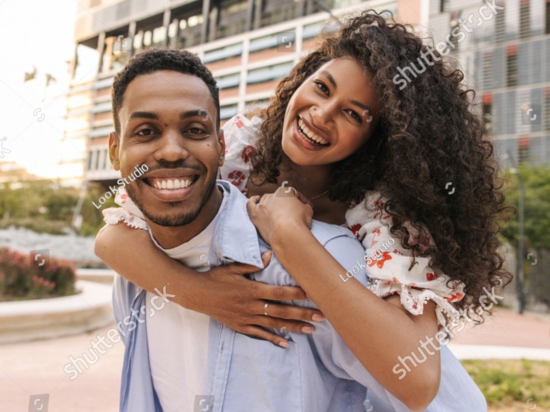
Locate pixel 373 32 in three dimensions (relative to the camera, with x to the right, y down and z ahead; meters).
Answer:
(0.31, -0.56, 1.66)

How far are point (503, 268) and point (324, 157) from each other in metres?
0.66

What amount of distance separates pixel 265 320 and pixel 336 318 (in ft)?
0.66

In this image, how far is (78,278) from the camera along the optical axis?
37.1ft

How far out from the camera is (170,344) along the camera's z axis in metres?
1.44

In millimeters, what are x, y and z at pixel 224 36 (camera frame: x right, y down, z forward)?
(-1990, -6728, 20613)

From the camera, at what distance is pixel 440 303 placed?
4.24ft

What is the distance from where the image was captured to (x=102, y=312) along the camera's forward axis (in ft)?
23.9

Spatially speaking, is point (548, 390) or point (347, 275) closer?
point (347, 275)

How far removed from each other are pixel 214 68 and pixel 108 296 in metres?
14.1

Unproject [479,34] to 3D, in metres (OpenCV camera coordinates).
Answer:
(7.30, -6.14, 18.41)

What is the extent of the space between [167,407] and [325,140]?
92 cm

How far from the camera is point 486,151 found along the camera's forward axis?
1585 millimetres

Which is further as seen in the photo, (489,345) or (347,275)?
(489,345)

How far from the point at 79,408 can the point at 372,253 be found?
12.8 feet

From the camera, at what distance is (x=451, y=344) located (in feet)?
25.6

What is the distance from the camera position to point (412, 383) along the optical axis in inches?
45.8

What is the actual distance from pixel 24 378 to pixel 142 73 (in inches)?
174

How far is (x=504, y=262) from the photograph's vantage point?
1.59 metres

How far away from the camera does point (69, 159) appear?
19.5m

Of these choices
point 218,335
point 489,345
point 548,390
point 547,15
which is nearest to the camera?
point 218,335

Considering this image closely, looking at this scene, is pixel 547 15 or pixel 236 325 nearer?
pixel 236 325

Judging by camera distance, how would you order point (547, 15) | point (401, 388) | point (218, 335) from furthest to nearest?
point (547, 15) > point (218, 335) > point (401, 388)
